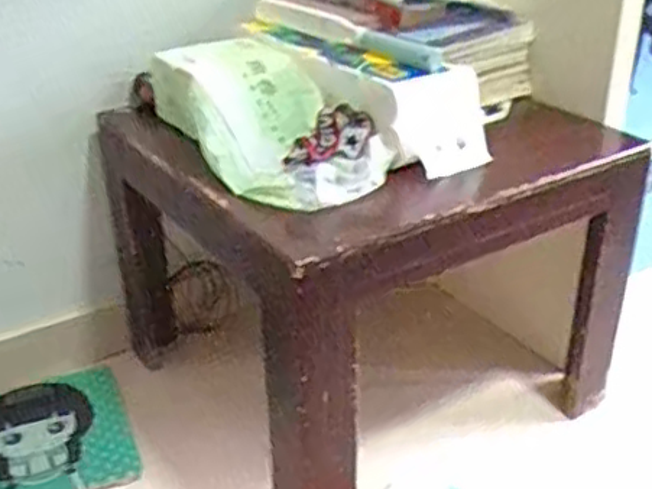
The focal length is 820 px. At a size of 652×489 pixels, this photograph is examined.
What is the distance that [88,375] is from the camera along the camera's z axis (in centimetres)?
124.5

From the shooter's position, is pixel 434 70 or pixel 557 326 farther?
pixel 557 326

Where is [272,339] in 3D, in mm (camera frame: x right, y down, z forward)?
(-62, 110, 960)

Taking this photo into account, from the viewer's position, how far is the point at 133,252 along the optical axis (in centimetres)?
127.3

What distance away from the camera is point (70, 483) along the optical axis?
3.680 feet

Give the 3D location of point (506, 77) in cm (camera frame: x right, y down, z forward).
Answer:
(27.3, -25.2, 124.8)

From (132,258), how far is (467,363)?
546 mm

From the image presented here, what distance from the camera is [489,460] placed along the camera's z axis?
1.170 meters

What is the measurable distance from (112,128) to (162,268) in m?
0.297

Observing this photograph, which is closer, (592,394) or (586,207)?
(586,207)

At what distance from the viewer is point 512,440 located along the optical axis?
1226mm

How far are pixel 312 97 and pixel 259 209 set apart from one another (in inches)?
9.08

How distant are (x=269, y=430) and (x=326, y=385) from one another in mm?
123

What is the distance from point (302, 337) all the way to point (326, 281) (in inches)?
3.66

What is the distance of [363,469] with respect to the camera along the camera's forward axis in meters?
1.112

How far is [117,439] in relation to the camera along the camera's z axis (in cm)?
114.1

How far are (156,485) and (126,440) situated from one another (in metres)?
0.076

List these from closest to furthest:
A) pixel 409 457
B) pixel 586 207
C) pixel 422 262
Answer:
1. pixel 422 262
2. pixel 586 207
3. pixel 409 457

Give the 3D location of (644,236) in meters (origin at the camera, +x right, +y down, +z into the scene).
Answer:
(0.583, -0.015, 1.516)

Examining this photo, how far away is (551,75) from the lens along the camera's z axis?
126.4 cm

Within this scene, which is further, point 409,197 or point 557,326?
point 557,326

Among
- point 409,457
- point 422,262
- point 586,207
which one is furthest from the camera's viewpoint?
point 409,457

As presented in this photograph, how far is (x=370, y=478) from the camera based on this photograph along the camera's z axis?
1098 millimetres
